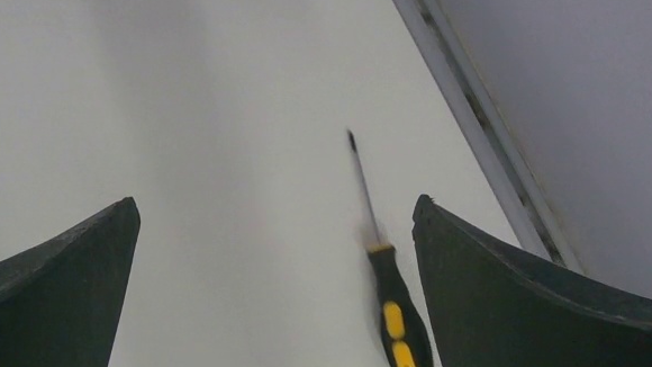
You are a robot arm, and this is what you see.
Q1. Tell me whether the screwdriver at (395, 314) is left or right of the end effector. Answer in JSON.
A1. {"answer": "right"}

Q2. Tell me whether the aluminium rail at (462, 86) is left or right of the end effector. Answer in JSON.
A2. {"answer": "right"}

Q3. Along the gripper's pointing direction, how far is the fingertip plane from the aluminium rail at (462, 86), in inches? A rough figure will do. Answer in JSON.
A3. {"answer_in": 8}

